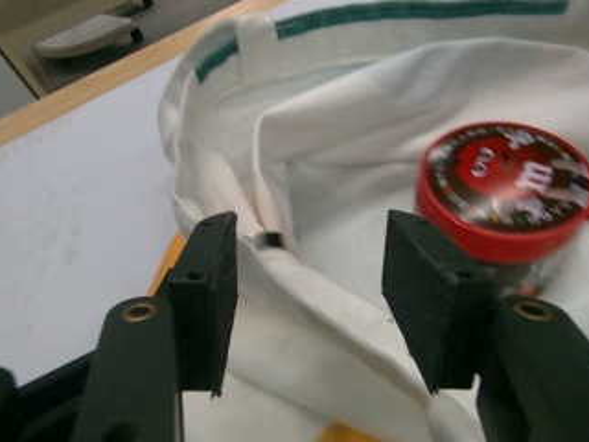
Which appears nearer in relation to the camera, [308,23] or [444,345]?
[444,345]

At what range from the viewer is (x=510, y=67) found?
0.216 metres

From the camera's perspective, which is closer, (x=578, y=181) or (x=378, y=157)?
(x=578, y=181)

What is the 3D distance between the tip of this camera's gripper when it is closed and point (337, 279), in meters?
0.117

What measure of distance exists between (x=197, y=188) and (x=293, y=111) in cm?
6.3

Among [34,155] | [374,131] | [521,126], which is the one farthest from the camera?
[34,155]

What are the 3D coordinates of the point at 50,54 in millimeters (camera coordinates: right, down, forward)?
(-991, -677, 1555)

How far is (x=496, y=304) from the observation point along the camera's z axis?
2.83 inches

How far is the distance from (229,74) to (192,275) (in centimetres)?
15.4

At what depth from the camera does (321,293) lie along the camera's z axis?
0.162m

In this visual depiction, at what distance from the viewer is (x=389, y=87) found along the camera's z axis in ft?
0.690

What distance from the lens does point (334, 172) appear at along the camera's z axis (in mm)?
249

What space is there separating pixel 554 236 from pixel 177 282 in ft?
0.450

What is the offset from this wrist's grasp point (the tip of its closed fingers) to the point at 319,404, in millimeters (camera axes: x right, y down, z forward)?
(7, 65, 44)

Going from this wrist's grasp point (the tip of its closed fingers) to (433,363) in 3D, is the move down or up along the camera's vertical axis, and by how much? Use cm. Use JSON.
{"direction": "down", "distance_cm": 2.0}

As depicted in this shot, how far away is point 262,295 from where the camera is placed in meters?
0.166

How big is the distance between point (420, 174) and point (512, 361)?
12.1cm

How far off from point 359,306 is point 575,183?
0.093m

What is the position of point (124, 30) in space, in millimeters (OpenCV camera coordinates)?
(-698, -781, 1588)

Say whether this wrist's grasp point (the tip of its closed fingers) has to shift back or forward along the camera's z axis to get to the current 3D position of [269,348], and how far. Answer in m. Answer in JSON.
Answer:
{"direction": "forward", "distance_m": 0.052}

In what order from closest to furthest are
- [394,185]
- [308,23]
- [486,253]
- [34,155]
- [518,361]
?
[518,361] → [486,253] → [308,23] → [394,185] → [34,155]

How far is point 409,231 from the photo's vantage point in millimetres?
92

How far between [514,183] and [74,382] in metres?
0.159

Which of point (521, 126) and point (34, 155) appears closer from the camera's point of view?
point (521, 126)

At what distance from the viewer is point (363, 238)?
0.241 m

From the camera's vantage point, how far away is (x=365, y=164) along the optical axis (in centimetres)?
24.6

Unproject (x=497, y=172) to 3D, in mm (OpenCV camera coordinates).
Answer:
(80, -19, 162)
